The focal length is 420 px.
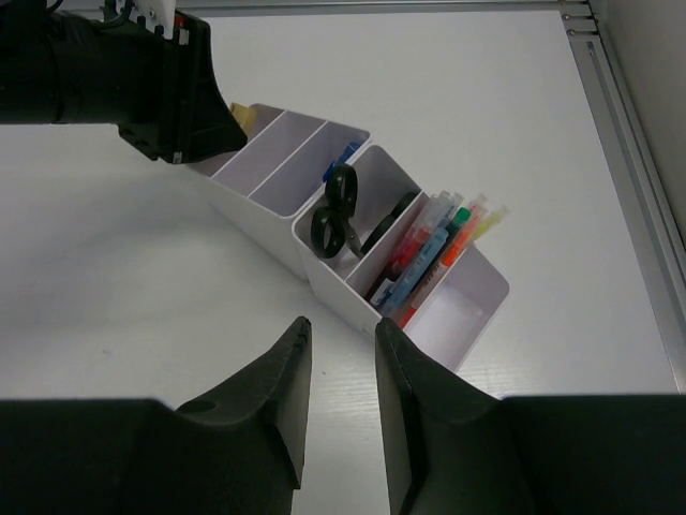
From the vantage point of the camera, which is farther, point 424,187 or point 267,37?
point 267,37

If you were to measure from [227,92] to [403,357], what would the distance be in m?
0.478

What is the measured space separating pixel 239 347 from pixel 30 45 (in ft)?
0.853

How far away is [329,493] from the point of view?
33.6 cm

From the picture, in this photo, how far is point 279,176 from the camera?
12.89 inches

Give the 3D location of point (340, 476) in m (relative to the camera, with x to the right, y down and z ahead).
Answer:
(-0.007, 0.176, 0.341)

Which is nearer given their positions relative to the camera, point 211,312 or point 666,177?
point 211,312

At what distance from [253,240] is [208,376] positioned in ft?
0.442

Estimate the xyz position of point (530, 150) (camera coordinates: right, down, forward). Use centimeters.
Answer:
(20.1, -12.1, 46.5)

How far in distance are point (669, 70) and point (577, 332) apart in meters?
0.346

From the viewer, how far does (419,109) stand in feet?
1.594

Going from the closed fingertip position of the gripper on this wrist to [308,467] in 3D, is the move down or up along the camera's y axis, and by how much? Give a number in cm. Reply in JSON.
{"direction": "down", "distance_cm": 14.6}

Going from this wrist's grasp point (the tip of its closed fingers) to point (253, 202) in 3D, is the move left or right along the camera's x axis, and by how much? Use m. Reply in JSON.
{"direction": "left", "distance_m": 0.066}

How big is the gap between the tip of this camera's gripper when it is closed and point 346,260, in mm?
178

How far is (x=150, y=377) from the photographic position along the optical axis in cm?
37.1

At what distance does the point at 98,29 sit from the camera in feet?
0.787

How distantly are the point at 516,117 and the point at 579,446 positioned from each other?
0.516m

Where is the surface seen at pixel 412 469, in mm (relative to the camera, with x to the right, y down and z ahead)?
(10, 33, 66)

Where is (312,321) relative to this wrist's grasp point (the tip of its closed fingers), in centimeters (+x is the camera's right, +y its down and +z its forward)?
(-3.1, 3.3, 24.2)

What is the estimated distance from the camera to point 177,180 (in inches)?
17.69

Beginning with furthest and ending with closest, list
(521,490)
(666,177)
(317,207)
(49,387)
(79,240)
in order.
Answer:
(666,177)
(79,240)
(49,387)
(317,207)
(521,490)

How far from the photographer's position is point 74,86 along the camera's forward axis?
234mm

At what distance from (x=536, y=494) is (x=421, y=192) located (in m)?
0.293

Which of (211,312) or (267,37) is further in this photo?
(267,37)

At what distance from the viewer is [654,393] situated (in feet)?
1.205

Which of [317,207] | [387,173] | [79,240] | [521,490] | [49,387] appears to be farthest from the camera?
[79,240]

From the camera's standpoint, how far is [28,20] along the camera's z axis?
0.669 feet
